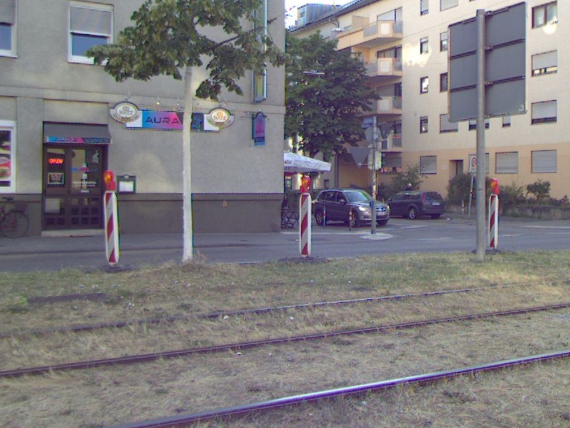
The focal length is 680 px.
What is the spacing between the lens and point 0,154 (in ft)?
62.0

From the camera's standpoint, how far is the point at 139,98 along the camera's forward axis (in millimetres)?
20226

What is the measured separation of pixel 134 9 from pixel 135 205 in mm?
11719

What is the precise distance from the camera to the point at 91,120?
1988 cm

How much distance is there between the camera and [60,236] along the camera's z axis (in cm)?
1801

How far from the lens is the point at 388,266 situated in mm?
10393

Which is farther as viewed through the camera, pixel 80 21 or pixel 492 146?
pixel 492 146

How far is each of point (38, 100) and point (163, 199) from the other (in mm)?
4336

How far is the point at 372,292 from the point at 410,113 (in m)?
42.9

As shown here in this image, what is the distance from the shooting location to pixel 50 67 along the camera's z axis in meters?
19.1

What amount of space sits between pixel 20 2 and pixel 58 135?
358cm

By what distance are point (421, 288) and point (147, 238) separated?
1059 cm

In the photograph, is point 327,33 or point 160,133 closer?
point 160,133

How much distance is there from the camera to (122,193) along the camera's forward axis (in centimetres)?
2021

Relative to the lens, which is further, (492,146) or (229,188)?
(492,146)

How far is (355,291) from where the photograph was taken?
28.1 feet

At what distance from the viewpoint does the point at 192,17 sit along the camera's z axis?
31.1 feet

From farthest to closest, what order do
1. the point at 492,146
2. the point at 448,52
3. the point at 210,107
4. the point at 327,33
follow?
the point at 327,33, the point at 492,146, the point at 210,107, the point at 448,52

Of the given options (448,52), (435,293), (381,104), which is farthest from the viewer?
(381,104)

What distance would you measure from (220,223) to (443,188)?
23211mm

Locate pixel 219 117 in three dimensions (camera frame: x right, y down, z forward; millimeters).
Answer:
(-2001, -2889, 21277)

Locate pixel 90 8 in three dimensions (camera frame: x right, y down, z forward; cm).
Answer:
(-549, -558, 1962)

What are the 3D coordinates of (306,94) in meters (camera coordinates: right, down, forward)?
(1.53, -7.83, 46.48)
